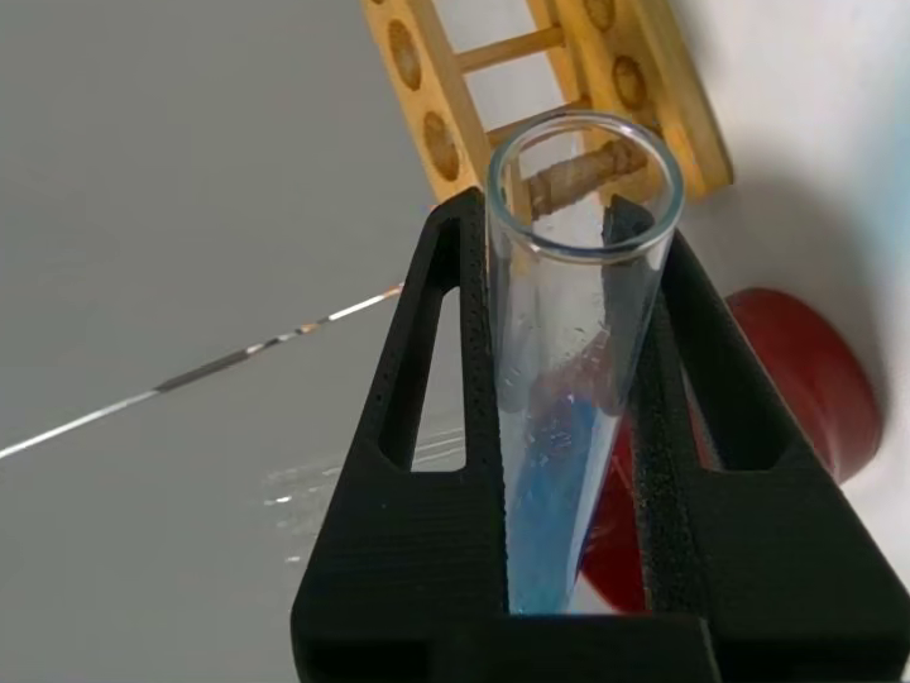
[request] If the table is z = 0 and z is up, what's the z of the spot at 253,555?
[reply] About 7.3 inches
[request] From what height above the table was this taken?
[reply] About 6.9 inches
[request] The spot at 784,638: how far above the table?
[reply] About 5.6 inches
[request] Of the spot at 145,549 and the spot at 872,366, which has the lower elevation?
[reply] The spot at 872,366
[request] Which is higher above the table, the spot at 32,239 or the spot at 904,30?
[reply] The spot at 32,239
